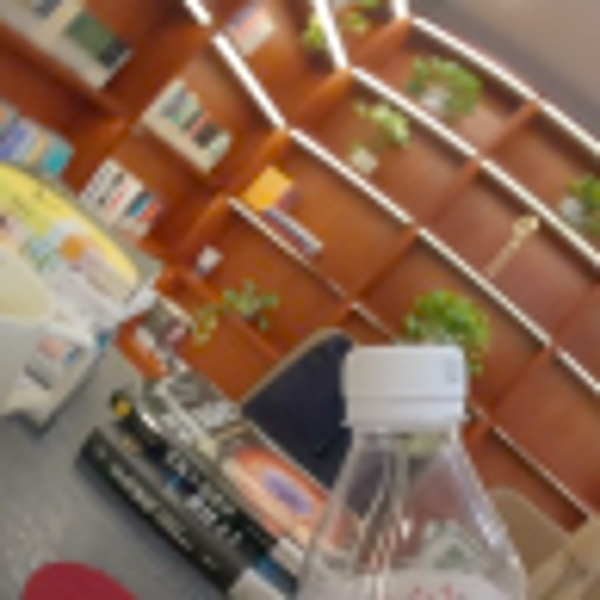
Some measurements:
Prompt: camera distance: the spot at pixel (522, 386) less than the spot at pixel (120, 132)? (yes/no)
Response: no

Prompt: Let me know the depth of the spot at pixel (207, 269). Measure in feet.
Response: The estimated depth of the spot at pixel (207, 269) from the camera is 8.6 ft.

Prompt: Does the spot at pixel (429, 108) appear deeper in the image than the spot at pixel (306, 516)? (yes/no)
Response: yes

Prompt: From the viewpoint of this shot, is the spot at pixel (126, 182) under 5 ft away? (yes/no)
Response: no

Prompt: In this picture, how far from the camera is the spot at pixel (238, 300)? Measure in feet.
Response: The spot at pixel (238, 300) appears at a camera distance of 8.2 ft.

